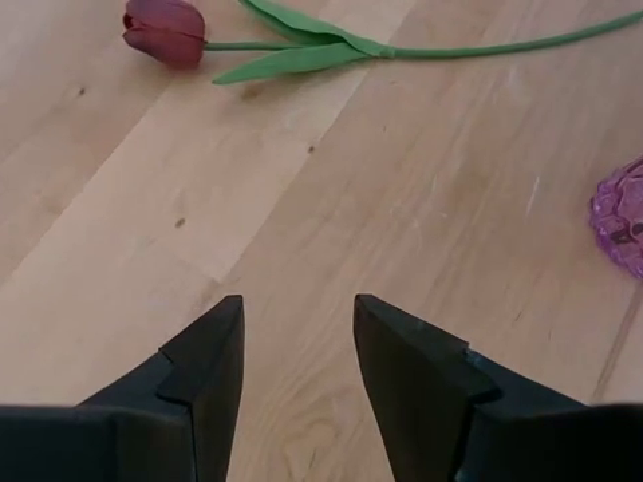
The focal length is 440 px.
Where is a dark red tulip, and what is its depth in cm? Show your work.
Position in the image: (164, 22)
Edges: (123, 34), (204, 34)
Apparent span = 204 - 123 = 81 px
Physical span: about 4.6 cm
Depth = focal length * physical span / apparent span = 440 * 4.6 / 81 = 25.0 cm
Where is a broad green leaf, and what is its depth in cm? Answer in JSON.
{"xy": [310, 59], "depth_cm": 26.0}
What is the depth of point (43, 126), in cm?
25.3
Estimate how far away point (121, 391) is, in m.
0.06
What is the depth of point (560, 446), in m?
0.04
